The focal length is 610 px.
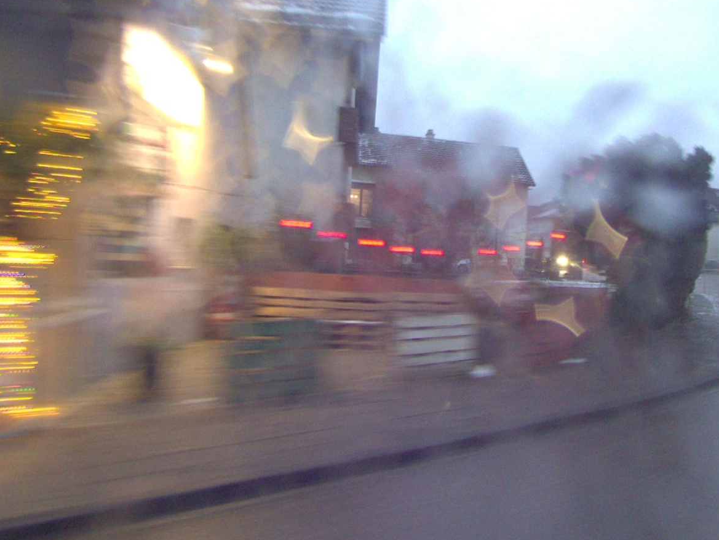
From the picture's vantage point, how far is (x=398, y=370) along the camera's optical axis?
25.2ft

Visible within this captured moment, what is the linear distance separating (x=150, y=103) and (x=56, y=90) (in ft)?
6.32

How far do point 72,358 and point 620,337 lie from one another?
28.9 feet

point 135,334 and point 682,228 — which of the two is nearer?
point 135,334

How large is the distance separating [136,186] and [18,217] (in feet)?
3.29

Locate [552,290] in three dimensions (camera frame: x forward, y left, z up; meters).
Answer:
(9.64, -3.15, -0.33)

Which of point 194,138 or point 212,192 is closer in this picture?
point 194,138

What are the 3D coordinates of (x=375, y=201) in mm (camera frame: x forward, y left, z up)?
(15025, -427, 1643)

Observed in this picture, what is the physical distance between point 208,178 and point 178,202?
1.53 metres

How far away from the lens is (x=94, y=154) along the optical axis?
597cm

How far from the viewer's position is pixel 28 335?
210 inches

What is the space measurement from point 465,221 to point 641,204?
217 inches

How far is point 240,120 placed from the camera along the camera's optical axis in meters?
12.5

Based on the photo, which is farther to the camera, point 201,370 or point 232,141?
point 232,141

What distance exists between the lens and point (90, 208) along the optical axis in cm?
650

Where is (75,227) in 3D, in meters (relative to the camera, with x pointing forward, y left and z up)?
(6.49, 2.88, 0.41)

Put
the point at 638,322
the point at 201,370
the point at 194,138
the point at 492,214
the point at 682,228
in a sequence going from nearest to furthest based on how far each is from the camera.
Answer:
the point at 201,370, the point at 194,138, the point at 682,228, the point at 638,322, the point at 492,214

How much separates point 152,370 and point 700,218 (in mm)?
10032

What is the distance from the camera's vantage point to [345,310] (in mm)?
10438

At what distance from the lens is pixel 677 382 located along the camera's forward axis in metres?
7.93

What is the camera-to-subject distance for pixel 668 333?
39.7 feet

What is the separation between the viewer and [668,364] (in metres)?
8.94

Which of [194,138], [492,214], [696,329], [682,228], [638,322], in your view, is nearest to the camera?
[194,138]
